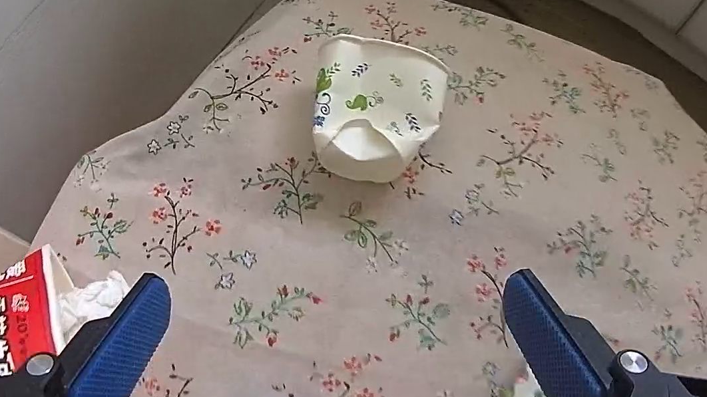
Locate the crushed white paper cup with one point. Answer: (375, 110)
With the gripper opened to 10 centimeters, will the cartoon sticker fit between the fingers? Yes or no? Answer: no cartoon sticker in view
